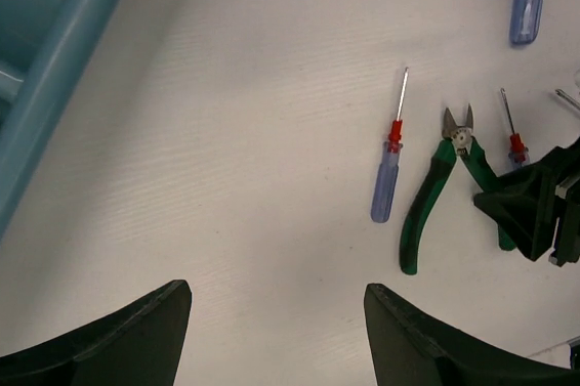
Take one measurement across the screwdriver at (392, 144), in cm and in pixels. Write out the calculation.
Real span ≈ 12.9 cm
Opposite edges: (378, 223), (407, 68)
Apparent span = sqrt((407 - 378)^2 + (223 - 68)^2) = 158 px
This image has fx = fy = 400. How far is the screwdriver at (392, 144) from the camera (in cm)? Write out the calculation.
Depth = focal length * real span / apparent span = 400 * 12.9 / 158 = 32.7 cm
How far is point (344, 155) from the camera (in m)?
0.333
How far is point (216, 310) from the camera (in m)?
0.344
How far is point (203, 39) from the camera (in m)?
0.284
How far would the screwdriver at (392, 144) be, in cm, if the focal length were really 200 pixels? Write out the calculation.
Depth = focal length * real span / apparent span = 200 * 12.9 / 158 = 16.3 cm
